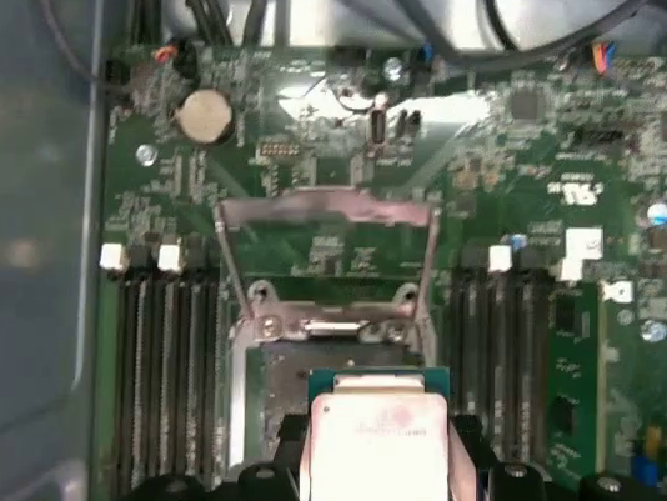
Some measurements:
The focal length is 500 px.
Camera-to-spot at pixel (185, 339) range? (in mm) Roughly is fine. Somewhere near 188 millimetres.
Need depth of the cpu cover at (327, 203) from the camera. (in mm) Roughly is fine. The camera is 188 millimetres from the cpu cover at (327, 203).
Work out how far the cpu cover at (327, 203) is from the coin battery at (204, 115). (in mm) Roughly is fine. Approximately 57 millimetres.
